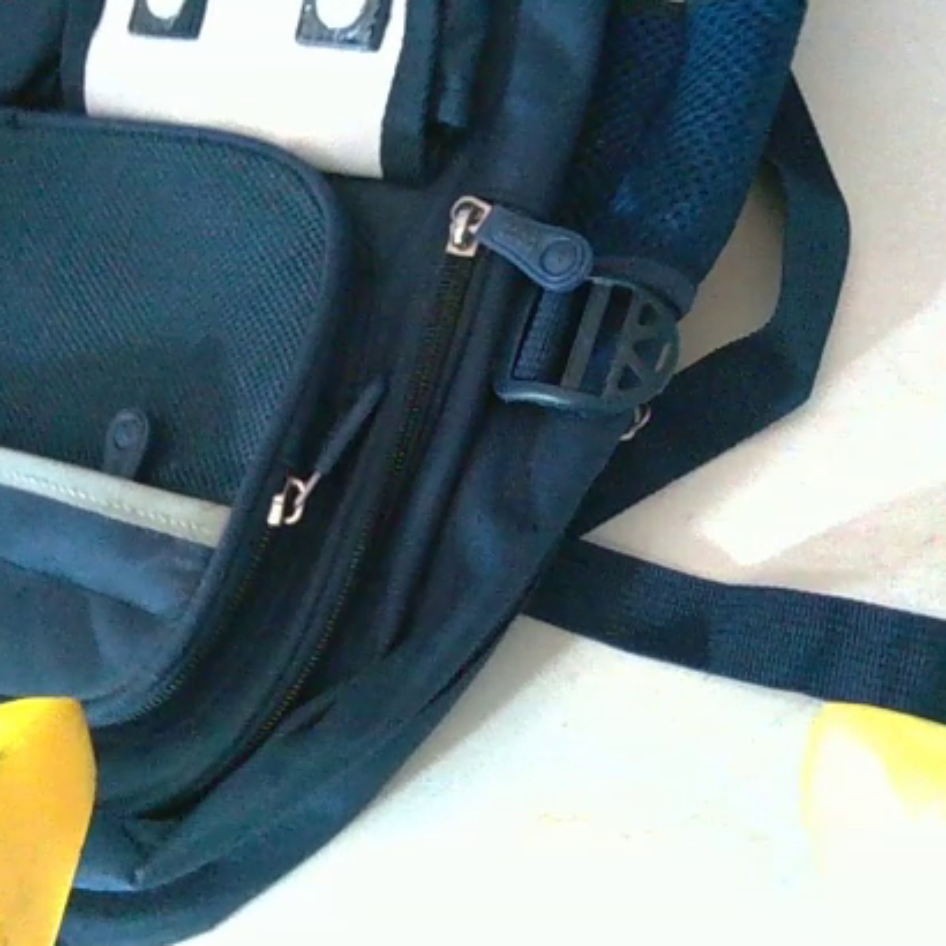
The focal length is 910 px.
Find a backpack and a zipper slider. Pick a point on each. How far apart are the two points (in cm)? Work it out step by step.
Backpack: at (238, 236), depth ≈ 22.2 cm
Zipper slider: at (289, 504), depth ≈ 20.9 cm
Offset across the image ≈ 6.6 cm
Depth offset = 22.2 − 20.9 = 1.3 cm
Distance = √(offset across the image² + depth offset²) = √(6.6² + 1.3²) = 6.7 cm
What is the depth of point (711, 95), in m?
0.198
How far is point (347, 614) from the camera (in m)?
0.214
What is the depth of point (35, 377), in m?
0.243
